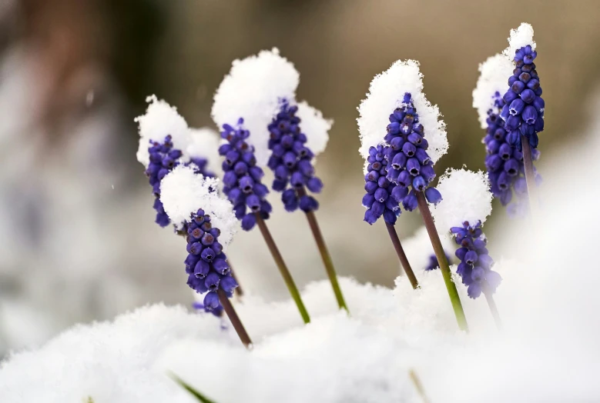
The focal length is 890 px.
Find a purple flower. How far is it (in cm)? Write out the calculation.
Location: (505, 161)
Edges: (493, 94), (516, 214)
Span in the image = sqrt((516 - 493)**2 + (214 - 94)**2) = 122 px
Real span ~ 4.2 cm
Depth = focal length * real span / span in the image = 890 * 4.2 / 122 = 30.6 cm
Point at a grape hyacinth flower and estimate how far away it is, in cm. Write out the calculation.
Location: (409, 150)
Edges: (388, 69), (462, 328)
Span in the image = sqrt((462 - 388)**2 + (328 - 69)**2) = 269 px
Real span ~ 8.1 cm
Depth = focal length * real span / span in the image = 890 * 8.1 / 269 = 26.8 cm
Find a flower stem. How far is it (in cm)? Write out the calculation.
Location: (441, 261)
Edges: (418, 191), (466, 330)
Span in the image = sqrt((466 - 418)**2 + (330 - 191)**2) = 147 px
Real span ~ 4.4 cm
Depth = focal length * real span / span in the image = 890 * 4.4 / 147 = 26.6 cm
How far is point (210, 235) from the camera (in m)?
0.277
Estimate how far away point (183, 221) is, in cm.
28.5
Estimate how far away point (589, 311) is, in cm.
23.3
